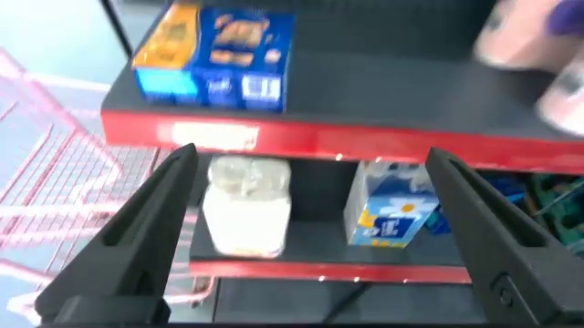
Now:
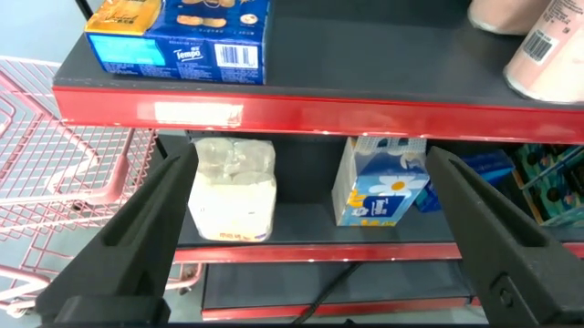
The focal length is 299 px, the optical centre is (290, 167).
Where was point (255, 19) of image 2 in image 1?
[278, 54]
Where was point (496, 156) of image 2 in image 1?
[507, 181]
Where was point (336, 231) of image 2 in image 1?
[347, 250]
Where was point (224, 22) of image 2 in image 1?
[251, 57]
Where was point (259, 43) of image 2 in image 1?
[281, 75]
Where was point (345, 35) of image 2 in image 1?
[358, 67]
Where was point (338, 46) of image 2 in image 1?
[351, 77]
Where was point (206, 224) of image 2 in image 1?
[222, 238]
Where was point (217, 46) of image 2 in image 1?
[244, 77]
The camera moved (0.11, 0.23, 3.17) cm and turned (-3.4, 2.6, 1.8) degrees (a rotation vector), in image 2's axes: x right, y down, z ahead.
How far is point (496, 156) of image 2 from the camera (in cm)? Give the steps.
Match in image 1: (507, 181)
Lens distortion: small
With the camera's turn undone = (507, 181) rotated by (3.4, -2.6, -1.8) degrees = (487, 157)
Shift in x = 487 - 496 = -9 px, too small to triangulate
Depth ≈ 65.1 cm
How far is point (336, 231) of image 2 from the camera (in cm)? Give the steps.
Match in image 1: (347, 250)
Lens distortion: small
With the camera's turn undone = (347, 250) rotated by (3.4, -2.6, -1.8) degrees = (335, 229)
Shift in y = 229 - 231 = -2 px, too small to triangulate
Depth ≈ 69.9 cm
